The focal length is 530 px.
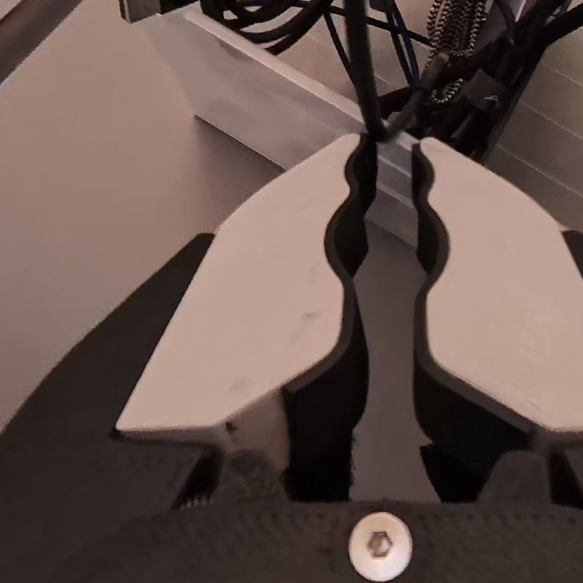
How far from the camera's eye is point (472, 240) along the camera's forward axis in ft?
0.290

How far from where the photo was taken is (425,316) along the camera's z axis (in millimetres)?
79

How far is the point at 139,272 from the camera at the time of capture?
25.0 centimetres

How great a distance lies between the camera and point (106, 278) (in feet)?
0.817

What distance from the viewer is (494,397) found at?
0.068 metres

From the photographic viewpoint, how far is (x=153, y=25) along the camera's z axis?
192mm

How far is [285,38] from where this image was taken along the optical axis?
0.184 meters
